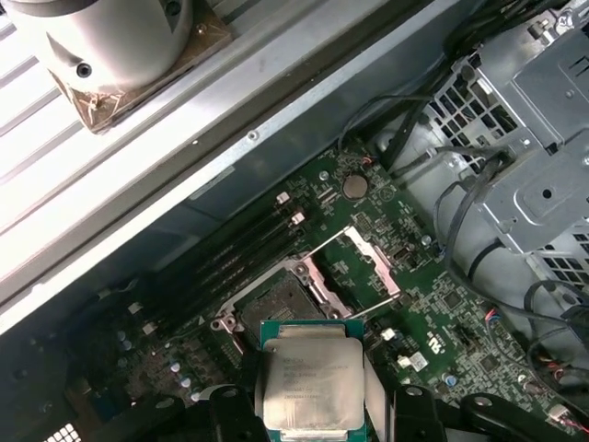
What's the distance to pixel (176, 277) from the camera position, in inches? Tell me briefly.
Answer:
That's 12.0in.
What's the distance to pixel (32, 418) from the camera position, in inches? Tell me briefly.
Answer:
Close to 8.9in.
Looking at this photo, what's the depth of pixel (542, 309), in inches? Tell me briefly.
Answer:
That's 12.3in.
